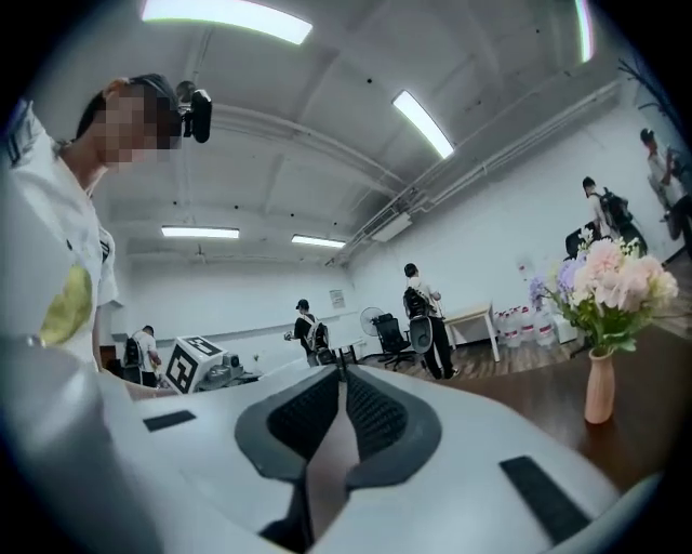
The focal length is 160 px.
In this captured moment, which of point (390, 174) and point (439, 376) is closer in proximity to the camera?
point (439, 376)

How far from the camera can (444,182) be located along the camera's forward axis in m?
2.574

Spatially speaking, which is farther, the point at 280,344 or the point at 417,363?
the point at 280,344

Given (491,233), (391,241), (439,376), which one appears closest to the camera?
(439,376)

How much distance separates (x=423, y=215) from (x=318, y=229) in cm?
231.4

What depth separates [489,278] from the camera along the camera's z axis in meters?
2.244

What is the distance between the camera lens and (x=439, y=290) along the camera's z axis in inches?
117.48

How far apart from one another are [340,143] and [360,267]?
3231 millimetres

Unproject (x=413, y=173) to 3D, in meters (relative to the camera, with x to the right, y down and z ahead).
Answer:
(1.325, -2.160, 2.734)

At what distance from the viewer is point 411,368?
2.571 m

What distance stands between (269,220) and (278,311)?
1.951 m

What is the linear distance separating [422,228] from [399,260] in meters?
0.868

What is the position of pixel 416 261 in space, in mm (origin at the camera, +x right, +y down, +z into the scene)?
(1520, -476, 3344)

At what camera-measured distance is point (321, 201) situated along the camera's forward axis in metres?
2.880

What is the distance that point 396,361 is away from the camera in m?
2.999

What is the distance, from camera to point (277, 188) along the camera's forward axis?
2336 mm

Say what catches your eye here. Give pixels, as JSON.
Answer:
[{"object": "vase", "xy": [597, 385]}]

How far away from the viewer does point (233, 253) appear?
120.29 inches
